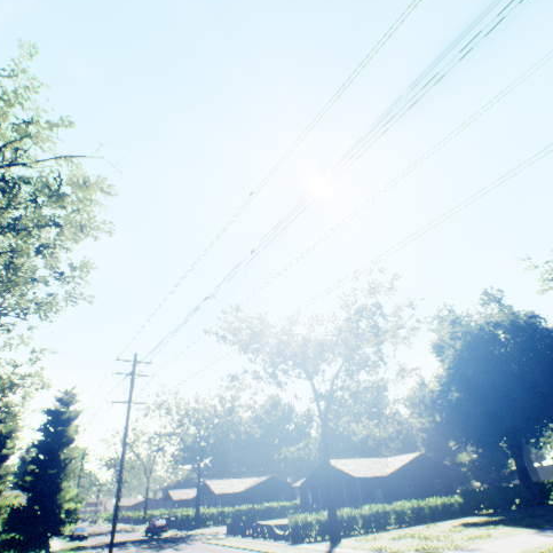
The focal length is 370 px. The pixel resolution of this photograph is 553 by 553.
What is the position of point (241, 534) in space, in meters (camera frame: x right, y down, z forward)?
(-3.39, 25.49, 34.09)

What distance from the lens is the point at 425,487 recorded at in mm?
40587

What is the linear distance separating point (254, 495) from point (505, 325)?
49.5 m

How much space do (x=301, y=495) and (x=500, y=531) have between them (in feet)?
119

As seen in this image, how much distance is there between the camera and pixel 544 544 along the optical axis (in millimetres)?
17363

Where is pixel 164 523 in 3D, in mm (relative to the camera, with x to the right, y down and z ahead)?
(-14434, 32443, 45849)

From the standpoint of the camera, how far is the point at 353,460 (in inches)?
1680

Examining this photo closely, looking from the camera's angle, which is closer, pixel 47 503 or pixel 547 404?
pixel 47 503

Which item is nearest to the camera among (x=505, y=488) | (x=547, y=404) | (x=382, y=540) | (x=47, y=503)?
(x=382, y=540)

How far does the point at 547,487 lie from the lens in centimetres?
4070

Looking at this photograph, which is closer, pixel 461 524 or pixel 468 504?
pixel 461 524

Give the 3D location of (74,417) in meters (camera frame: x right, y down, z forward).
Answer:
(-22.29, 16.04, 40.97)

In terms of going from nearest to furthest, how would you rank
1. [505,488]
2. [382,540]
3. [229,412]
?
[382,540] → [505,488] → [229,412]

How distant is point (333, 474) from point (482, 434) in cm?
1804

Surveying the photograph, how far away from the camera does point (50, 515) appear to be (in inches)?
1372

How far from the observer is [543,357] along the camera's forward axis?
139 ft

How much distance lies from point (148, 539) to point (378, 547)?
31.0 meters

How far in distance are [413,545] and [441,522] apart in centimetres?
1349

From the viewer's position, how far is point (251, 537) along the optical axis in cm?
3193

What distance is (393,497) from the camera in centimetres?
3825

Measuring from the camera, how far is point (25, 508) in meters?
34.1

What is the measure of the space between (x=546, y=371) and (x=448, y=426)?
13.9 metres

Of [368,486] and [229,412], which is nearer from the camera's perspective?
[368,486]
